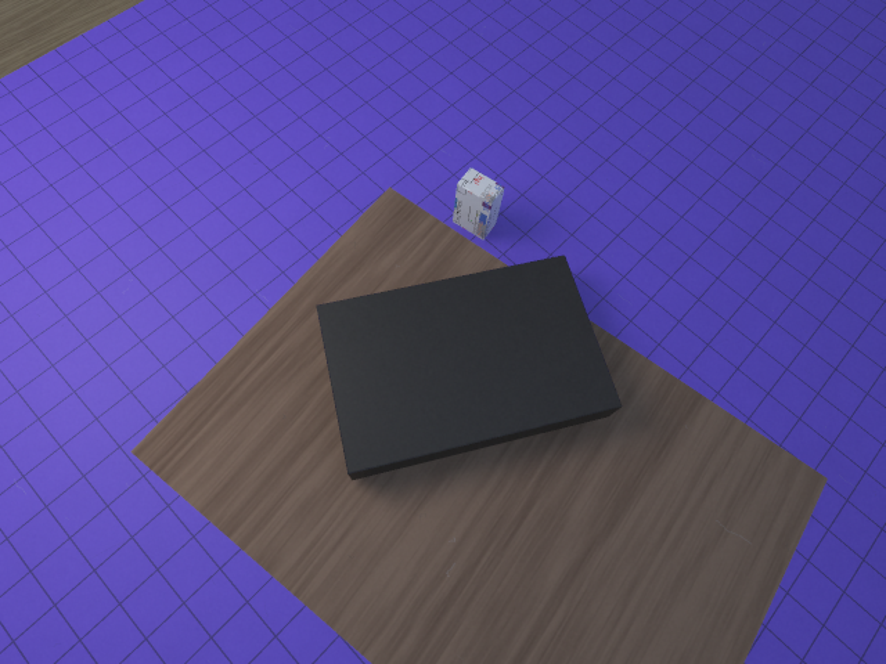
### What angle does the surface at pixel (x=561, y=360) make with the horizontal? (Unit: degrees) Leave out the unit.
0

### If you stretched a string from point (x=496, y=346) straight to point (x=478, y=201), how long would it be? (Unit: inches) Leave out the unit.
4.5

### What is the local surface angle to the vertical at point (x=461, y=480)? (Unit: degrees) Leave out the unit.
90

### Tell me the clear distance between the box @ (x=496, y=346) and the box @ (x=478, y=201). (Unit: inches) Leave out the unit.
1.7

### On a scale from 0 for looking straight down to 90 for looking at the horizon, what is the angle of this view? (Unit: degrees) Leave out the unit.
22

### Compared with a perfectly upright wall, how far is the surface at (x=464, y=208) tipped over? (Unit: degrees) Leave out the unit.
0

